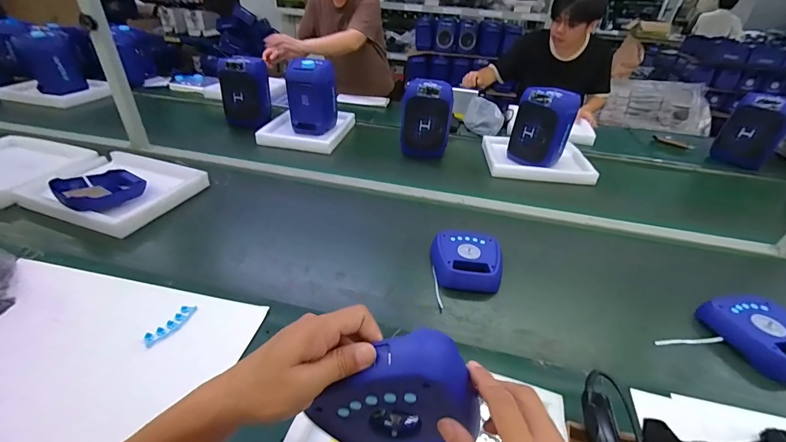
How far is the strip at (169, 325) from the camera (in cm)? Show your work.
Opposite edges: (144, 343), (196, 306)
Real span ≈ 11.6 cm
Apparent span = √((196 - 144)² + (343 - 306)²) = 64 px
Focal length ≈ 350 px
Depth = focal length · real span / apparent span = 350 · 11.6 / 64 = 63.4 cm
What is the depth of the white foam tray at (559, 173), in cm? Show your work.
Opposite edges: (485, 157), (593, 166)
Real span ≈ 39.6 cm
Apparent span = √((593 - 485)² + (166 - 157)²) = 108 px
Depth = focal length · real span / apparent span = 350 · 39.6 / 108 = 128.3 cm
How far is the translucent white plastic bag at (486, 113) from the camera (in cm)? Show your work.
Opposite edges: (466, 110), (502, 126)
Real span ≈ 16.6 cm
Apparent span = √((502 - 466)² + (126 - 110)²) = 39 px
Depth = focal length · real span / apparent span = 350 · 16.6 / 39 = 149.0 cm
